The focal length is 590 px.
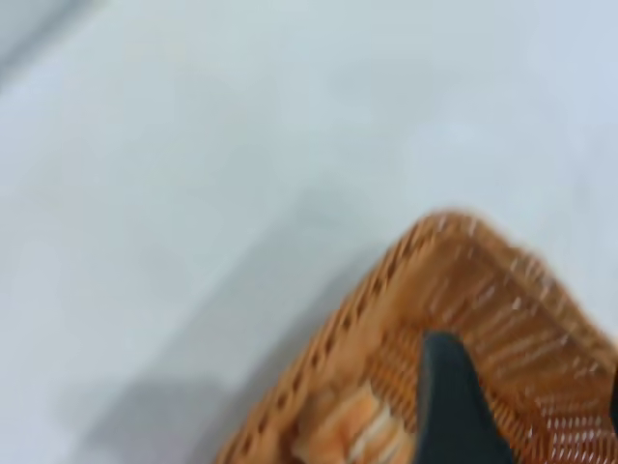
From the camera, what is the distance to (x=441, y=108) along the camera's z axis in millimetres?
479

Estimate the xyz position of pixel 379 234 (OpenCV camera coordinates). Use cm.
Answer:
(4.7, -0.3, 43.0)

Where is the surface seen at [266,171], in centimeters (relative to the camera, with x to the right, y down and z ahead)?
(-3.5, -4.8, 42.0)

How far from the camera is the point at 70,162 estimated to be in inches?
15.09

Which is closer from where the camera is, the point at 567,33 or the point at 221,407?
the point at 221,407

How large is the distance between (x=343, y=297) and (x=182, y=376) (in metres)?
0.118

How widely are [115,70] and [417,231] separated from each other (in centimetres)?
23.7

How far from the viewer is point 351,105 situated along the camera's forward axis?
0.456m

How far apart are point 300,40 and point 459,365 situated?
39.7 cm

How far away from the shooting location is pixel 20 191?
370 millimetres

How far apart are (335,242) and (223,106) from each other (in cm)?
12.6

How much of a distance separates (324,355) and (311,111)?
213mm

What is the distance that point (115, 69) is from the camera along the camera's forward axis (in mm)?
409

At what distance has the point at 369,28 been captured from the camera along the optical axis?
18.99 inches

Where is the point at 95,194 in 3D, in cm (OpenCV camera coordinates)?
(-14.1, -2.8, 38.2)

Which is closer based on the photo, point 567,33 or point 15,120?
point 15,120

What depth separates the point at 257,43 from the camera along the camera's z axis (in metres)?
0.449

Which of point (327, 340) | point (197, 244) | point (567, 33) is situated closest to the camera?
point (327, 340)

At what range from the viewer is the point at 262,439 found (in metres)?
0.277

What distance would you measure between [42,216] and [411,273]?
0.754 ft

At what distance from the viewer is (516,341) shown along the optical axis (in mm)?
377

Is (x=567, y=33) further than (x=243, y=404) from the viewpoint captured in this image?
Yes

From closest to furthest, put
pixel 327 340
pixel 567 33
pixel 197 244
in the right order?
pixel 327 340 → pixel 197 244 → pixel 567 33
